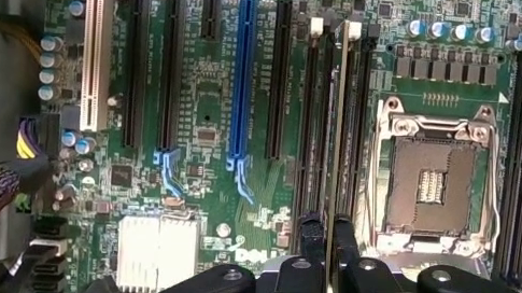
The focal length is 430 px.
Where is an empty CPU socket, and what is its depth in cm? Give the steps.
Position in the image: (428, 172)
Opposite edges: (426, 234), (436, 140)
Size in pixels = √((436 − 426)² + (234 − 140)²) = 95 px
Actual size ≈ 5.6 cm
Depth = focal length × actual size ÷ size in pixels = 430 × 5.6 ÷ 95 = 25.3 cm
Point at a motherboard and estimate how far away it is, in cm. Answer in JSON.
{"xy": [207, 119], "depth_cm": 24.7}
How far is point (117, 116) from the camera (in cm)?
24.5
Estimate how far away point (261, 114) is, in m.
0.248
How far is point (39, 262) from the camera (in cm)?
22.8
